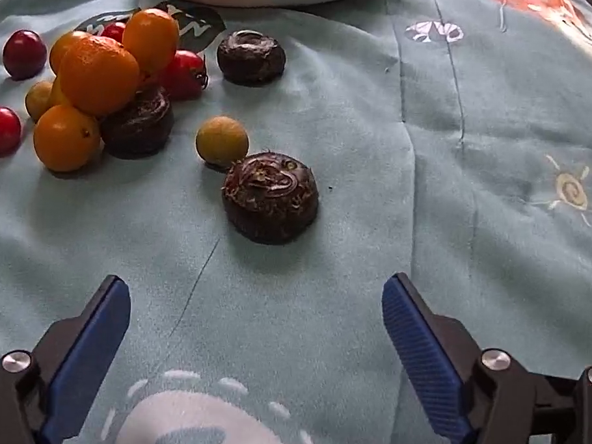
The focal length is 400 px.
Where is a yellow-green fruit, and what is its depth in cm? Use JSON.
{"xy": [222, 139], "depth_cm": 19.6}
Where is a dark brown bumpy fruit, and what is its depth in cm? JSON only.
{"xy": [270, 195], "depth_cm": 16.9}
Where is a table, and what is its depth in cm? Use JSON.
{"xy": [522, 155], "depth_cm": 19.3}
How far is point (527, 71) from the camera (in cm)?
24.3
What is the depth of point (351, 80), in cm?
24.8
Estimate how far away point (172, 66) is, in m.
0.237
